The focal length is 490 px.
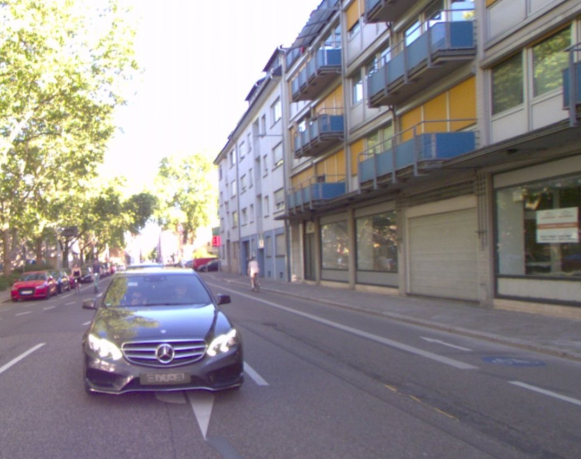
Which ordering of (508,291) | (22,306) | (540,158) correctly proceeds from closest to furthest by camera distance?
(540,158) → (508,291) → (22,306)

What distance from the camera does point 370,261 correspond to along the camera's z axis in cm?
2216

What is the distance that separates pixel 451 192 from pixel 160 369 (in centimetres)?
1275

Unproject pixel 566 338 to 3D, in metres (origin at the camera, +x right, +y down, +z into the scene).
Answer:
(4.61, 2.02, 10.82)

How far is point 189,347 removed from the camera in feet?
16.6

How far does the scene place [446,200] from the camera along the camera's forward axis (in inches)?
627

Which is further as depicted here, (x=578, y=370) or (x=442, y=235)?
(x=442, y=235)

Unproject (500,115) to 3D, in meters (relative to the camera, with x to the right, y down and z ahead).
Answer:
(4.56, -2.65, 14.30)

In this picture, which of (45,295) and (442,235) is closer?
(442,235)

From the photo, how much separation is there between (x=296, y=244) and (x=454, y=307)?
1462 centimetres

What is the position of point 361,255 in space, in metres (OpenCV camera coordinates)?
(2.49, 1.10, 22.09)

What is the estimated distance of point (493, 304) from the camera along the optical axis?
14284 mm

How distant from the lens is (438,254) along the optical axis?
16.6 meters

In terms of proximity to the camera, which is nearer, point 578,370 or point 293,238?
point 578,370

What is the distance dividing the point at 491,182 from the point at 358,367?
7.90 metres

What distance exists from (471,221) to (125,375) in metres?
12.3

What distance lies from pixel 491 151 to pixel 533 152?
0.75 meters

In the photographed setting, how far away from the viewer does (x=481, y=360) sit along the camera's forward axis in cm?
918

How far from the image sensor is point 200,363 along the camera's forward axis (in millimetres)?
5056

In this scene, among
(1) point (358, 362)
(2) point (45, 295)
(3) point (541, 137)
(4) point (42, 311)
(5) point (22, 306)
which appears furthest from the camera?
(2) point (45, 295)

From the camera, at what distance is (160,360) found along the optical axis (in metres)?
4.82

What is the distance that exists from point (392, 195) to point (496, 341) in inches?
356

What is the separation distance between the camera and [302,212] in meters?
23.6
